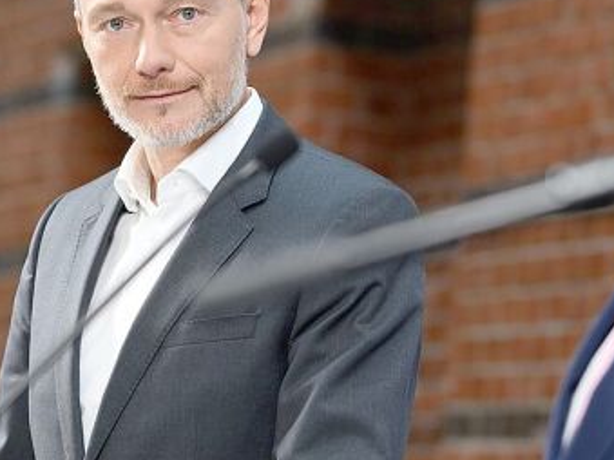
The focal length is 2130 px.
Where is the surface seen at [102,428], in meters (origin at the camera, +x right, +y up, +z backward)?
(-0.21, -0.21, -2.20)

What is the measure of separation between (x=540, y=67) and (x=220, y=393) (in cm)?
265

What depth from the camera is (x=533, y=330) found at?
182 inches

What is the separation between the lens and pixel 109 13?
2.37 m

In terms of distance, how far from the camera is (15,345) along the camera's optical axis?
8.29ft

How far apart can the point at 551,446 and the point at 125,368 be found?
0.52 metres

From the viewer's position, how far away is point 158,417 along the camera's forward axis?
218 centimetres

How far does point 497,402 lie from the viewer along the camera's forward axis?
470 centimetres

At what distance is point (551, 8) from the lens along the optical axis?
470 centimetres

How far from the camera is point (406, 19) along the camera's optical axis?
5533 mm

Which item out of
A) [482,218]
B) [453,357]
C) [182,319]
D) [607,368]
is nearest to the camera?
[482,218]

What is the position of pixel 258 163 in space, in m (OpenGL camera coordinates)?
(-0.04, 0.06, -1.83)

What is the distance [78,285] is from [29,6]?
180 inches

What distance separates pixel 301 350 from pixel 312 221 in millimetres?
161

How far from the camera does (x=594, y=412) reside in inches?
71.7

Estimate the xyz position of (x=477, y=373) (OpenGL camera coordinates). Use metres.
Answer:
(0.38, -0.32, -4.75)

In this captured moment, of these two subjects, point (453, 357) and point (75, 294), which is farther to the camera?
point (453, 357)

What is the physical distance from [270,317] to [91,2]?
45 centimetres

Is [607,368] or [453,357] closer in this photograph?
[607,368]

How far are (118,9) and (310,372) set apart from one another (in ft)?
1.63

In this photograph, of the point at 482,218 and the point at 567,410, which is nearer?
the point at 482,218

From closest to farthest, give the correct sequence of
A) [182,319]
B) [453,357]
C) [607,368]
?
[607,368]
[182,319]
[453,357]

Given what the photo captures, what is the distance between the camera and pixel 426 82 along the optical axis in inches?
216
